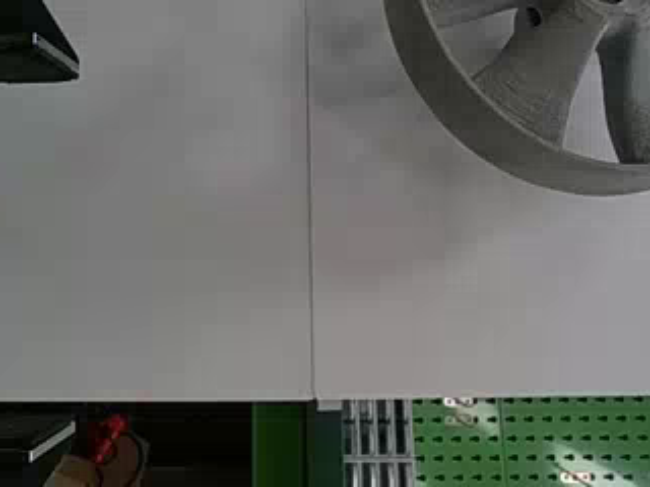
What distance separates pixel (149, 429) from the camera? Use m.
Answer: 1.194
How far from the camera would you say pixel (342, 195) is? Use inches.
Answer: 15.3
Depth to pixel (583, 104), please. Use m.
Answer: 0.412
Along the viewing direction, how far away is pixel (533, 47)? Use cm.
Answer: 30.2
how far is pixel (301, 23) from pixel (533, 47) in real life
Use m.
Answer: 0.209
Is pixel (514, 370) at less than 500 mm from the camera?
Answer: yes
